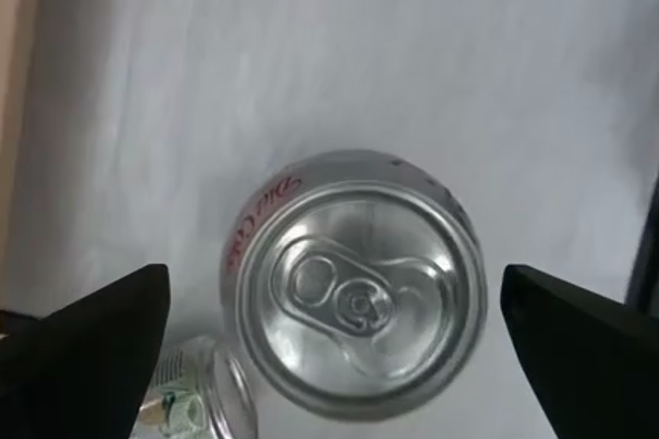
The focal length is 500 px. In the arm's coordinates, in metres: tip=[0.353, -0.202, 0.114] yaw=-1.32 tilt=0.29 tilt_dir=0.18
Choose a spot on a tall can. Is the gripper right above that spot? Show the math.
Tall can: pixel (354, 276)
Where the gripper would land: (332, 285)
Error right in the image ~ 0.005 m
Error up in the image ~ 0.003 m
Image right, in the arm's axes = (cos(yaw), sin(yaw)) = (cos(-1.32), sin(-1.32)) = (0.248, -0.969)
Image up, in the arm's axes = (-sin(yaw), cos(yaw)) = (0.969, 0.248)
Move = error right * image right + error up * image up = 0.005 * (0.248, -0.969) + 0.003 * (0.969, 0.248) = (0.004, -0.004) m
New position = tip + move = (0.353, -0.202) + (0.004, -0.004) = (0.357, -0.206) m
Length of the move = sqrt(0.004**2 + (-0.004)**2) = 0.006 m
Lined up (within 0.02 m)? 0.006 < 0.02, so yes
